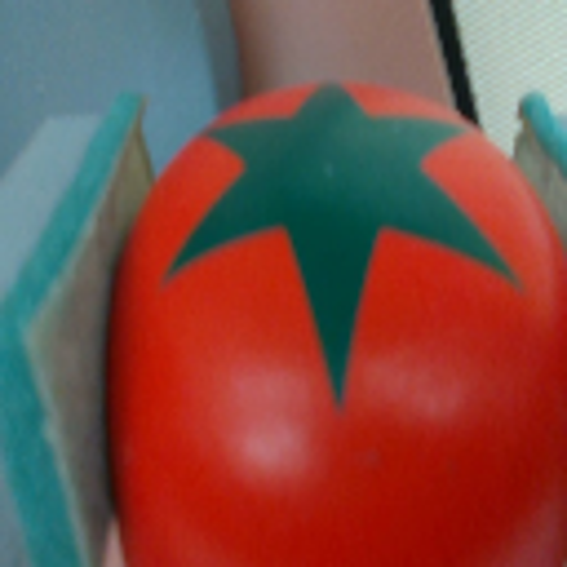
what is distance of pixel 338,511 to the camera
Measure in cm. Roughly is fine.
Close to 5 centimeters.

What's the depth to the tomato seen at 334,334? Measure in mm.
I'd say 51 millimeters.

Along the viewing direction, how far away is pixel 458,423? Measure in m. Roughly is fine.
I'd estimate 0.05 meters.

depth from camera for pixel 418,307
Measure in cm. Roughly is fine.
Approximately 5 centimeters.

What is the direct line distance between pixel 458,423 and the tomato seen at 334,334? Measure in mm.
Straight line: 13 millimeters.

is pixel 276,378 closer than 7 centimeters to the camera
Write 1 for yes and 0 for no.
1

